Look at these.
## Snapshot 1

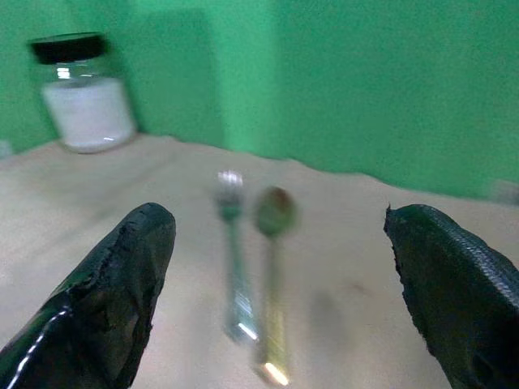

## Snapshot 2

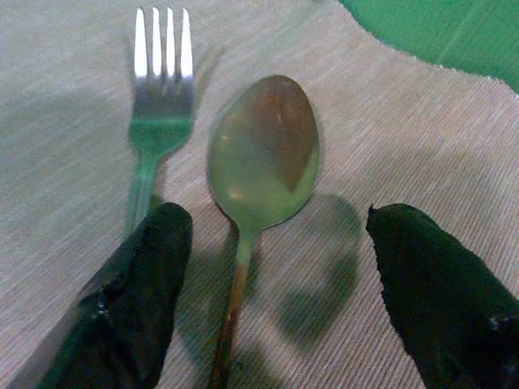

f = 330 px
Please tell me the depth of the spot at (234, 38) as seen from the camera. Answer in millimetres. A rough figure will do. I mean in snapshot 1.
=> 350
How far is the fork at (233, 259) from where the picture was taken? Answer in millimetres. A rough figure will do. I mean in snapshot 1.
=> 269
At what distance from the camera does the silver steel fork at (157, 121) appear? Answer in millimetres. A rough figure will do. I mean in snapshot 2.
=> 127
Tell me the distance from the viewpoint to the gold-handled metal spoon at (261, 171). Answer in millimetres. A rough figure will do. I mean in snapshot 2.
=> 113
